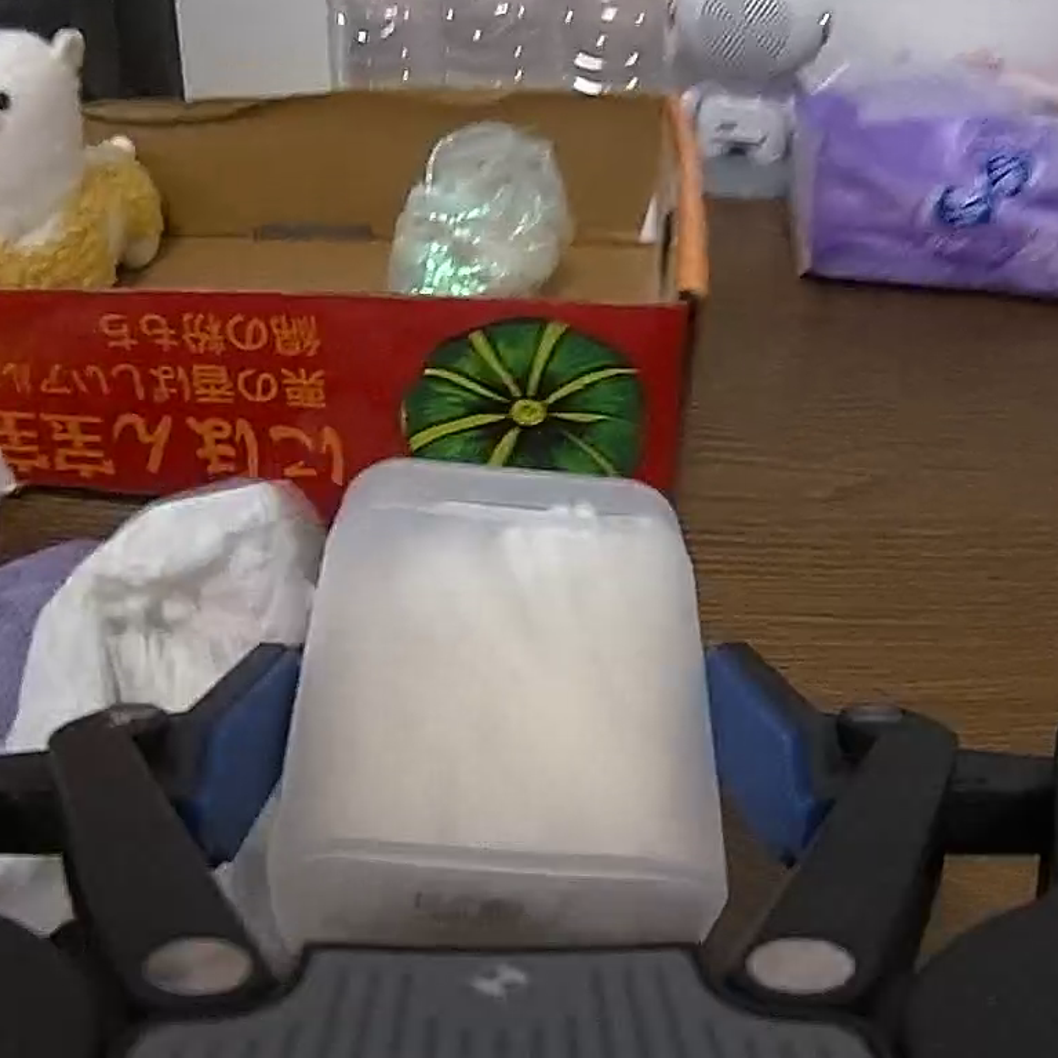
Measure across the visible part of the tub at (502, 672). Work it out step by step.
True span ≈ 5.0 cm
Edges: (294, 709), (707, 698)
Span in pixels = sqrt((707 - 294)^2 + (709 - 698)^2) = 413 px
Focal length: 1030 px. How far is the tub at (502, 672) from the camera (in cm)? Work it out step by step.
Distance = focal length * true span / span in pixels = 1030 * 5.0 / 413 = 12.5 cm
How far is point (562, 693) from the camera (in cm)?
11.8
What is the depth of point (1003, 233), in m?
0.383
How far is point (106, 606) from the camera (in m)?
0.177
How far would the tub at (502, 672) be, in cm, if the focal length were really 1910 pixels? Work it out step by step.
Distance = focal length * true span / span in pixels = 1910 * 5.0 / 413 = 23.1 cm
